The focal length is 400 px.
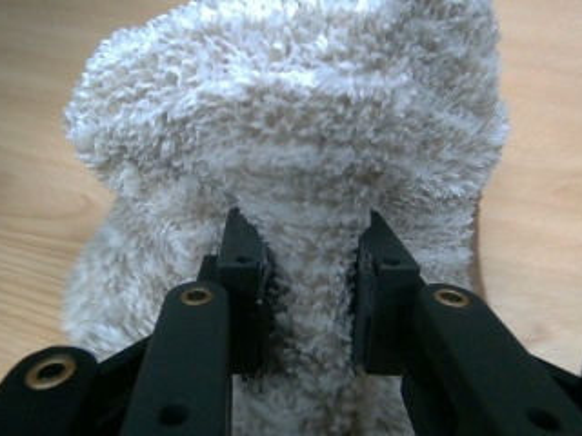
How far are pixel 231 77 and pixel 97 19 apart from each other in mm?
198

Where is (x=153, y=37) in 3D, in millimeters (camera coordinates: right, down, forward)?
(-33, -43, 92)

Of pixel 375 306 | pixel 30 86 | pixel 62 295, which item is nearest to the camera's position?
pixel 375 306

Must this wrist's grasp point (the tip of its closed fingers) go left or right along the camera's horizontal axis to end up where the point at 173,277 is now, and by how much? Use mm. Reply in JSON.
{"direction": "left", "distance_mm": 33}

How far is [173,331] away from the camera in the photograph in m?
0.060

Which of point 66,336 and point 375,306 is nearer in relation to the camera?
point 375,306

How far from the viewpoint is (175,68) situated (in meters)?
0.090

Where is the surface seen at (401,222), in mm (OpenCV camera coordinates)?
(30, 1, 110)

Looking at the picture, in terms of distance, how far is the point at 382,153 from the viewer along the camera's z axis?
0.293 feet

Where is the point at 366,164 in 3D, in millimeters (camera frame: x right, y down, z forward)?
(16, -12, 89)

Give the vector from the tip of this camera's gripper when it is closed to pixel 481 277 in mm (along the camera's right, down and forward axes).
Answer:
(66, 14, 32)

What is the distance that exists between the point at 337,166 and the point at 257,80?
0.083 feet

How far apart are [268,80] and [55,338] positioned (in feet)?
0.323

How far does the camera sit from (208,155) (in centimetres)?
9.1

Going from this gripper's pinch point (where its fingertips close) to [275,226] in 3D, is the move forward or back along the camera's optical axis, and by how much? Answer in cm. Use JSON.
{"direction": "back", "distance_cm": 2.3}

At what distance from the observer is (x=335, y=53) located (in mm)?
87

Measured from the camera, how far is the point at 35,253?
0.143 metres

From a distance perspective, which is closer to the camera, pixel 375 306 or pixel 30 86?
pixel 375 306

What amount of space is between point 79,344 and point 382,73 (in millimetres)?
103

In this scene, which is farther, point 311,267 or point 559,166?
point 559,166

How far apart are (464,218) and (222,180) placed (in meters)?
0.071

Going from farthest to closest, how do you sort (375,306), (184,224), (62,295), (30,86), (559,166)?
(30,86) > (559,166) > (62,295) > (184,224) > (375,306)

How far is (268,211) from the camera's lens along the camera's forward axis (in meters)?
0.090

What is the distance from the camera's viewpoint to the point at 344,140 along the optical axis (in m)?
0.086

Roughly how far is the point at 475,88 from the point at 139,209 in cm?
9.5

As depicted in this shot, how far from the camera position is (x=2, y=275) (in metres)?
0.137

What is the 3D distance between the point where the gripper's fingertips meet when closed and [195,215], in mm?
29
